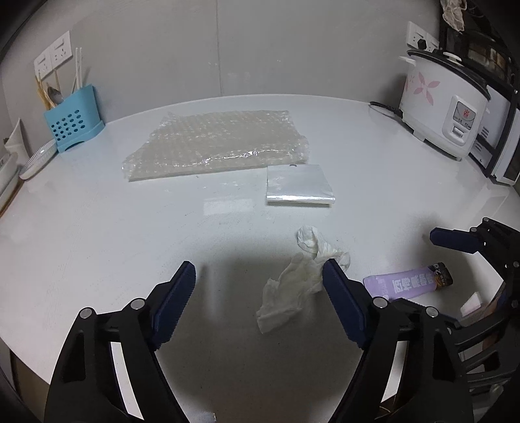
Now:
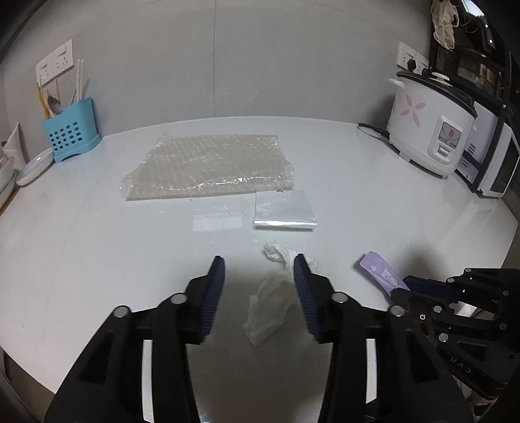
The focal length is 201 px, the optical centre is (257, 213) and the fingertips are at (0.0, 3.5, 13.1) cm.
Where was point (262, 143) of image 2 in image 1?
[272, 118]
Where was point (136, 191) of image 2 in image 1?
[139, 170]
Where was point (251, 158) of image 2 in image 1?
[261, 132]
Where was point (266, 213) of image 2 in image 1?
[278, 187]
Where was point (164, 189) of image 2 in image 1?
[168, 166]
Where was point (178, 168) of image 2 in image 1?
[184, 145]
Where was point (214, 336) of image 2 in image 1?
[224, 324]
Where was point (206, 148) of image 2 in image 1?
[214, 125]
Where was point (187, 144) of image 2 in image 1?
[193, 122]
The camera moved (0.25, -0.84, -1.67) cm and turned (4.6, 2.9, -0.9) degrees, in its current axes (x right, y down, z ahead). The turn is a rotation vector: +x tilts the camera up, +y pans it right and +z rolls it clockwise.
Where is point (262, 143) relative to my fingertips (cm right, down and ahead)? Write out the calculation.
Match in image 1: (272, 118)
Lens distortion: small
Corrected for the turn = (272, 118) rotated by (-4.6, -2.9, 0.9) degrees = (263, 137)
Shift in y = 137 − 143 = -6 px, too small to triangulate
Depth by eye ≈ 32.4 cm
Right of the camera ≈ 0.7 cm
Down from the camera ≈ -12.0 cm
From the fingertips = (right, down, depth) − fingertips = (0.7, -12.0, 32.4) − (0.0, 3.5, 13.1) = (0.7, -15.5, 19.3) cm
Would closing now pinch that exact spot? no
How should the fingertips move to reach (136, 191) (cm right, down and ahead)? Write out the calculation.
Match in image 1: (139, 170)
Lens distortion: too large to triangulate
Depth by eye ≈ 21.1 cm
Right of the camera ≈ -14.7 cm
Down from the camera ≈ -2.8 cm
From the fingertips = (right, down, depth) − fingertips = (-14.7, -2.8, 21.1) − (0.0, 3.5, 13.1) = (-14.7, -6.3, 8.0) cm
Would closing now pinch that exact spot? no
